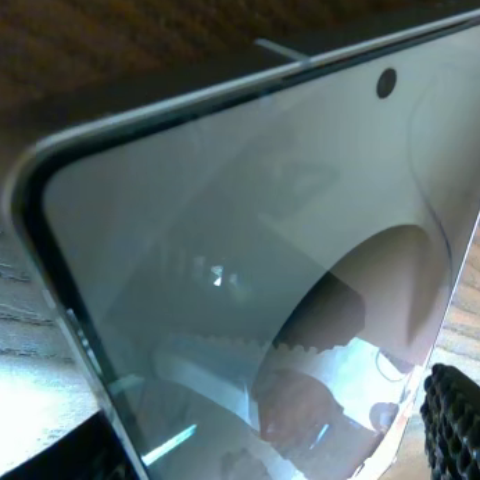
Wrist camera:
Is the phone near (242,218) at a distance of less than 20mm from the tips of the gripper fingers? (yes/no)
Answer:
no
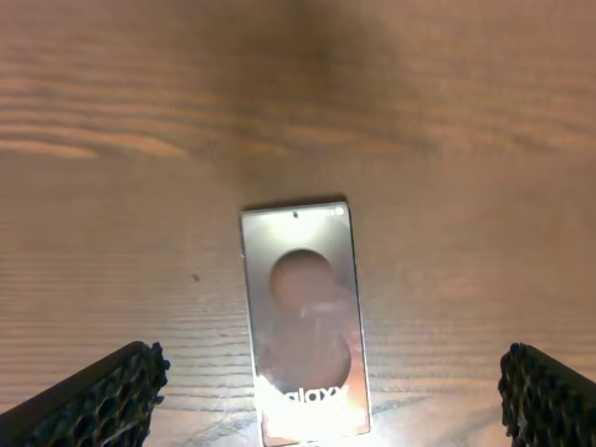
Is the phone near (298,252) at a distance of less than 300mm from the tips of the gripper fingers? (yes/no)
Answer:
yes
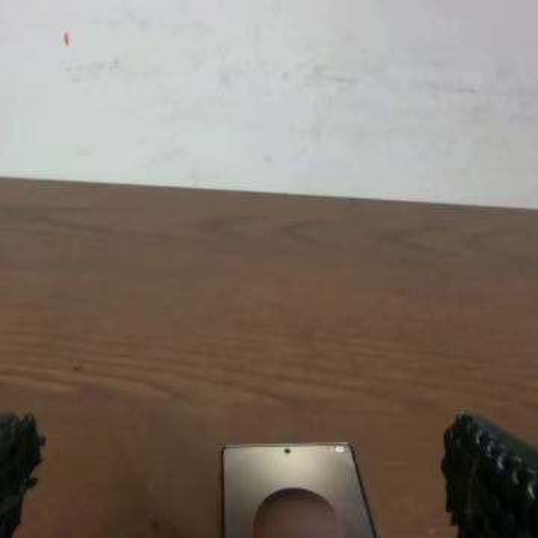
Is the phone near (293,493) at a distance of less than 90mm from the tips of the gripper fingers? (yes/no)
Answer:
no
